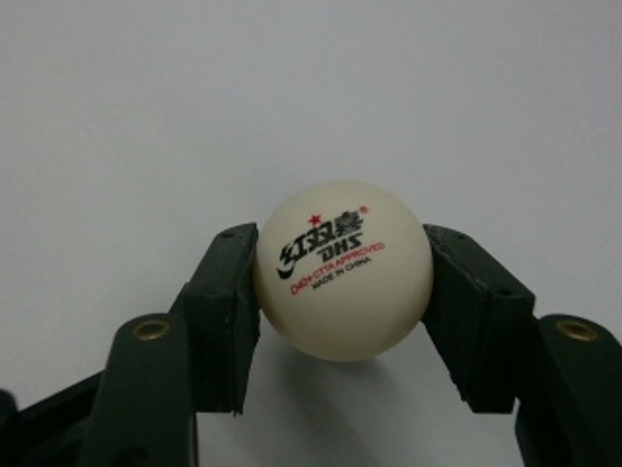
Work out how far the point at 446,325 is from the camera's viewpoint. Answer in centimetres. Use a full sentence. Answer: The picture puts the point at 446,325 at a depth of 8.3 cm.
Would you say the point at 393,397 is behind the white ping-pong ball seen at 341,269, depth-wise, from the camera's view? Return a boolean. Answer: True
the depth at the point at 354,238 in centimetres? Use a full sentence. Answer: The distance between the lens and the point at 354,238 is 7.1 cm.
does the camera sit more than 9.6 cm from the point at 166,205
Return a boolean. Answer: True
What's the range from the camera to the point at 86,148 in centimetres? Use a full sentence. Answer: Measured from the camera, the point at 86,148 is 14.7 cm away.
